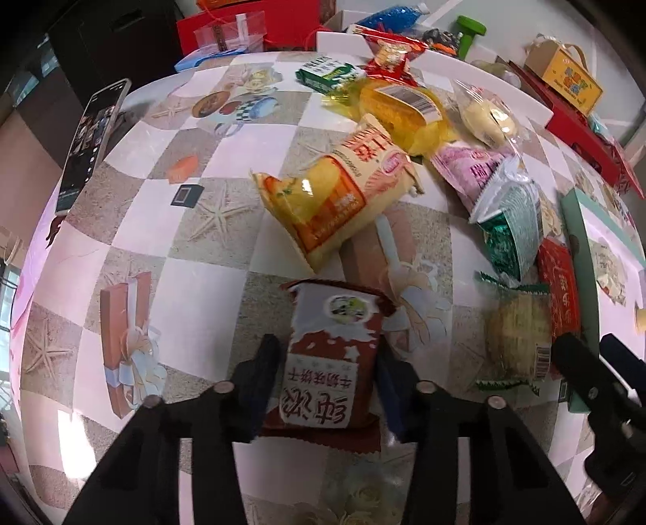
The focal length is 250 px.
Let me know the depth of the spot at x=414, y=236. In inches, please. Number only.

5.9

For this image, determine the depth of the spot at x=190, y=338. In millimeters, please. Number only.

127

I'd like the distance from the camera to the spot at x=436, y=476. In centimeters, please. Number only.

4.1

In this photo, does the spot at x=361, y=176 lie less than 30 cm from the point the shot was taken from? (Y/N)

Y

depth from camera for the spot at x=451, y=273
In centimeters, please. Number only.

14.3

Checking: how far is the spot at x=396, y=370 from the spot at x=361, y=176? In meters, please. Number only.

0.095

